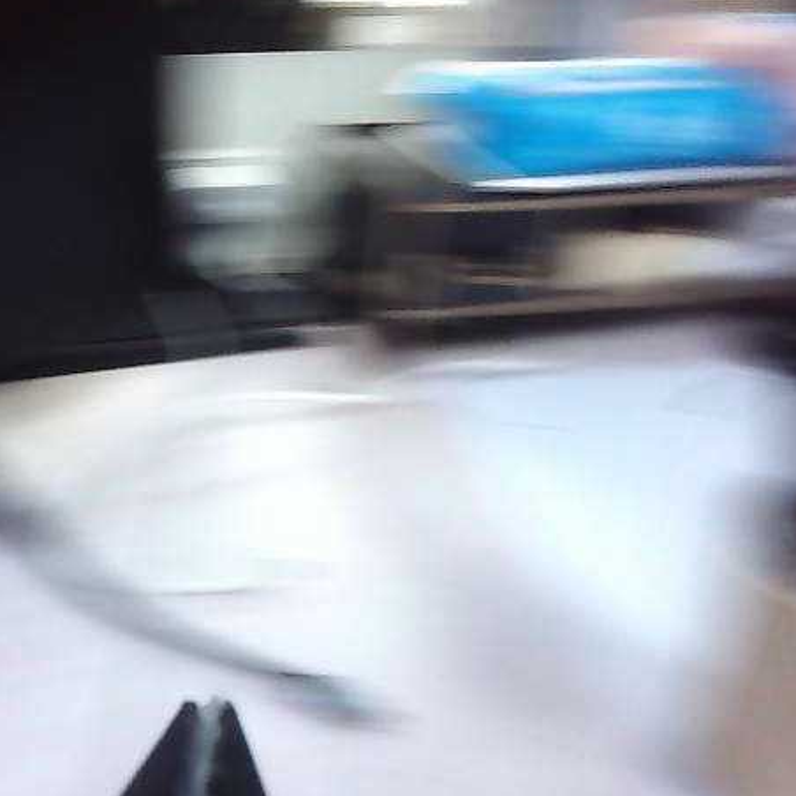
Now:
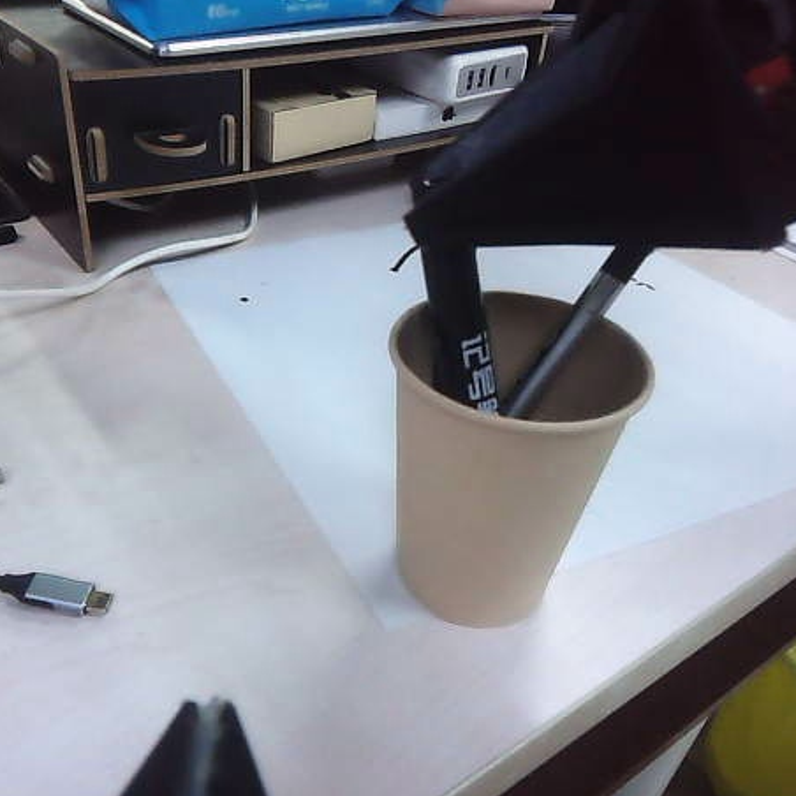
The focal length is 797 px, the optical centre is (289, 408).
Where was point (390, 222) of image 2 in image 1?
[707, 367]
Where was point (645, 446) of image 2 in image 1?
out of view
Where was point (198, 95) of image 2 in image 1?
[523, 231]
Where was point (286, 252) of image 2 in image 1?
[586, 386]
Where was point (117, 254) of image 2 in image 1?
[419, 364]
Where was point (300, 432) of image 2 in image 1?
[590, 585]
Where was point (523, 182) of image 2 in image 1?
moved
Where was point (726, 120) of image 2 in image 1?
out of view
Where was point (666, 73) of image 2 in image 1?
out of view
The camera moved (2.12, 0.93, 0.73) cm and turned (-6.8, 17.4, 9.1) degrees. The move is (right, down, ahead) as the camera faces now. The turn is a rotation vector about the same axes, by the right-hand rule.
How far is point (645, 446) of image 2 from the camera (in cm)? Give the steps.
Match in image 1: out of view, so can't triangulate
Depth by eye ≈ 35.1 cm
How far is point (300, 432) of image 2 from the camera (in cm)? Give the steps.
Match in image 1: (590, 585)
Lens distortion: small
Without the rotation = (590, 585) rotated by (6.8, -17.4, -9.1) degrees = (348, 452)
Parallax in x = 348 - 300 = 48 px
Pixels from centre = 348 - 289 = 59 px
Depth = (focal length * move right - pixels from centre * move ahead) / parallax = (797 * 2.12 - 59 * 0.73) / 48 = (1689.64 - 43.07) / 48 = 1646.57 / 48 = 34.3 cm
